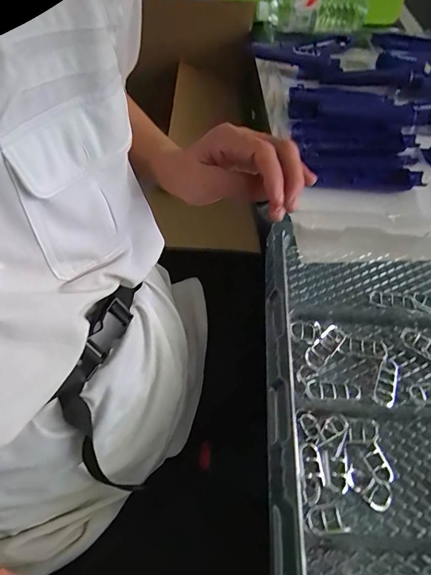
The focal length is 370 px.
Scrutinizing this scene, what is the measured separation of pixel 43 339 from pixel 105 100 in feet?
0.600

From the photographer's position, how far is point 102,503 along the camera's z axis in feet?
1.243

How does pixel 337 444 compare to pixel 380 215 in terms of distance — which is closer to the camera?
pixel 337 444

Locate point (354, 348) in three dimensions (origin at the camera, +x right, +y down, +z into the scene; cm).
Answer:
(14.6, 6.5, 38.7)

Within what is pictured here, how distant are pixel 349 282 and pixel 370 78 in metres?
0.546

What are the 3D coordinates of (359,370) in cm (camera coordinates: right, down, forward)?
(14.9, 8.6, 38.2)

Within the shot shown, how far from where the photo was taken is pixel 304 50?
2.431 feet

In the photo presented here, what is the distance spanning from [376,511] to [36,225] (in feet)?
1.154

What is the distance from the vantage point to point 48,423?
0.304 meters

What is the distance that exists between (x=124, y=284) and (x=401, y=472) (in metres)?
0.308

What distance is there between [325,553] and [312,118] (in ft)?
1.911

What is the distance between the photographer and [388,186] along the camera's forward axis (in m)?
0.562

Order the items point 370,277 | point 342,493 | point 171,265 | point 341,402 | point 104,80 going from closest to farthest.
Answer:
1. point 104,80
2. point 342,493
3. point 341,402
4. point 370,277
5. point 171,265

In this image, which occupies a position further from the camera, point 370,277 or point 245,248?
point 245,248

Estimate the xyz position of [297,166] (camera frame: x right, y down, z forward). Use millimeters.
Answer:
(72, -105, 328)

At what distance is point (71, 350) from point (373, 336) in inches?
12.00

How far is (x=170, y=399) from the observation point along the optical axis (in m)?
0.398

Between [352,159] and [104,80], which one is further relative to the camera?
[352,159]

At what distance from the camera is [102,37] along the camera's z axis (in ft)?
0.846

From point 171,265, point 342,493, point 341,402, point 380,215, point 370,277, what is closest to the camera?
point 342,493

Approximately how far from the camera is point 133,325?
373mm

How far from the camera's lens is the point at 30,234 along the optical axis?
0.906 ft

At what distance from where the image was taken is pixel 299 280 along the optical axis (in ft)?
1.444
